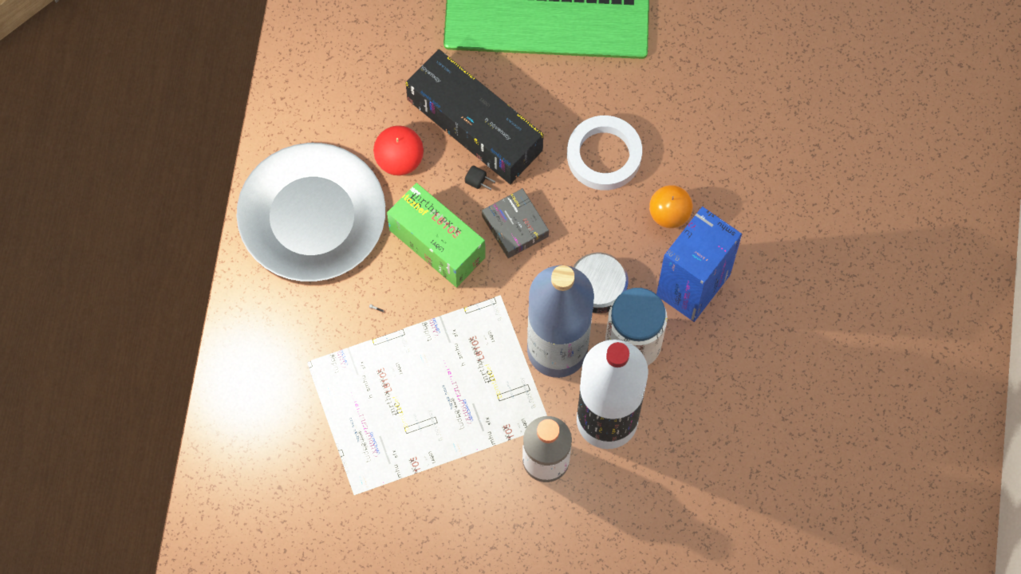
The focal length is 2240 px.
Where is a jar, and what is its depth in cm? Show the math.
Location: (638, 321)
Edge pixels: (608, 317), (665, 331)
Size in the image = sqrt((665 - 608)^2 + (331 - 317)^2) = 59 px
Actual size ≈ 8.1 cm
Depth = focal length * actual size / size in the image = 2240 * 8.1 / 59 = 307.5 cm
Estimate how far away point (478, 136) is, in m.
3.280
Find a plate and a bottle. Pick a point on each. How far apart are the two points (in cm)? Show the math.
Plate: at (310, 211), depth ≈ 330.6 cm
Bottle: at (546, 449), depth ≈ 305.9 cm
Difference across the image ≈ 47.9 cm
Depth difference = 330.6 - 305.9 = 24.7 cm
Total distance = sqrt(difference across the image^2 + depth difference^2) = sqrt(47.9^2 + 24.7^2) = 53.9 cm
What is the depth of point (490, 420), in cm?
320.5
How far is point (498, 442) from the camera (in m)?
3.194
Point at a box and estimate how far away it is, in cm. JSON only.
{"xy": [698, 264], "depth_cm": 310.2}
